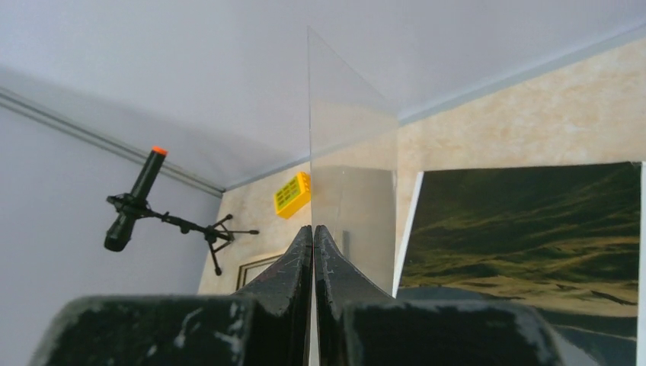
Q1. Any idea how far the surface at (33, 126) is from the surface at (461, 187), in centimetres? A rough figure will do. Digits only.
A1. 96

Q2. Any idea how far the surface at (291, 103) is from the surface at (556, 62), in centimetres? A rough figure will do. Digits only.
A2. 46

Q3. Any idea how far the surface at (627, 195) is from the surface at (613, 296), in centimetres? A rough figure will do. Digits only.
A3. 11

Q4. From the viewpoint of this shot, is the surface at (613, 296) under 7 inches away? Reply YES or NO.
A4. NO

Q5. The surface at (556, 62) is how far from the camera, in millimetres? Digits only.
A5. 490

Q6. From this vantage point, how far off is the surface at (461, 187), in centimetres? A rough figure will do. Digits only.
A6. 51

